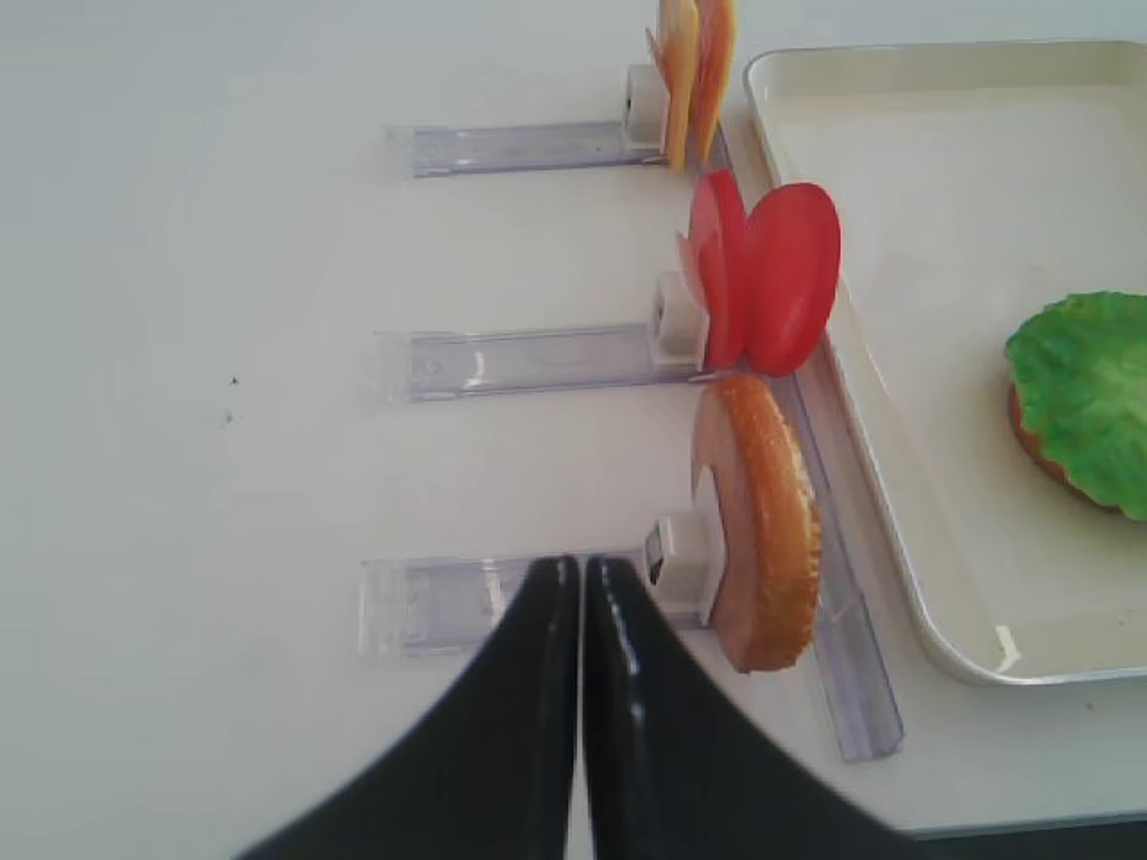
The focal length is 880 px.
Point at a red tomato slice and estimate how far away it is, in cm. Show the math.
Location: (794, 224)
Opposite edges: (792, 370), (794, 185)
Size in pixels = sqrt((794 - 792)^2 + (370 - 185)^2) = 185 px
Physical size ≈ 7.3 cm
Distance from the camera = focal length * physical size / size in pixels = 880 * 7.3 / 185 = 34.7 cm
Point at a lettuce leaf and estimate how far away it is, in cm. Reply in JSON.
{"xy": [1078, 357], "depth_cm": 37.5}
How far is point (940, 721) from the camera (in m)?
0.308
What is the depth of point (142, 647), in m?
0.317
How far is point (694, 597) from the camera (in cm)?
30.8
